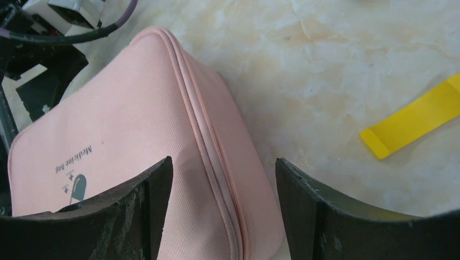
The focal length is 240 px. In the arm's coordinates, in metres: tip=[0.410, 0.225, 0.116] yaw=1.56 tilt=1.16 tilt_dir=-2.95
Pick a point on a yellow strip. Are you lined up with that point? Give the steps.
Yellow strip: at (435, 108)
Where the gripper would land if lowered vertically: (240, 167)
Gap right in the picture ~ 0.136 m
Gap up in the picture ~ 0.042 m
Picture right, in the arm's axes = (cos(yaw), sin(yaw)) = (cos(1.56), sin(1.56)) = (0.011, 1.000)
Picture up, in the arm's axes = (-sin(yaw), cos(yaw)) = (-1.000, 0.011)
Move = gap right * picture right + gap up * picture up = 0.136 * (0.011, 1.000) + 0.042 * (-1.000, 0.011) = (-0.041, 0.136) m
New position = tip + move = (0.410, 0.225) + (-0.041, 0.136) = (0.369, 0.361) m
Distance to move = sqrt((-0.041)**2 + 0.136**2) = 0.142 m
Lined up (within 0.02 m)? 0.142 >= 0.02, so no
